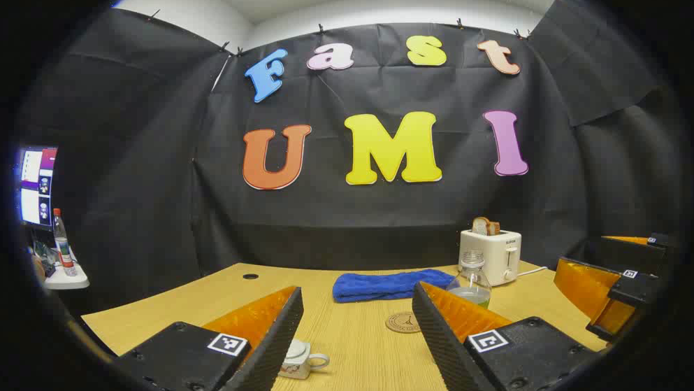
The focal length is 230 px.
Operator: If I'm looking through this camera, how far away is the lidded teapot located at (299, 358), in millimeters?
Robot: 207 mm.
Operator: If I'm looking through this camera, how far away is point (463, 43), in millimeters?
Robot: 766 mm.
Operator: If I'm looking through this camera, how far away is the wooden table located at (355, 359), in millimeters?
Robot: 253 mm.
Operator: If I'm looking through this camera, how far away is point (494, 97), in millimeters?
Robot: 700 mm.
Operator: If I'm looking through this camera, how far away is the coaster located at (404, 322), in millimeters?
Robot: 359 mm.
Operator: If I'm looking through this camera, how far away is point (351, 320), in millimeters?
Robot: 392 mm.
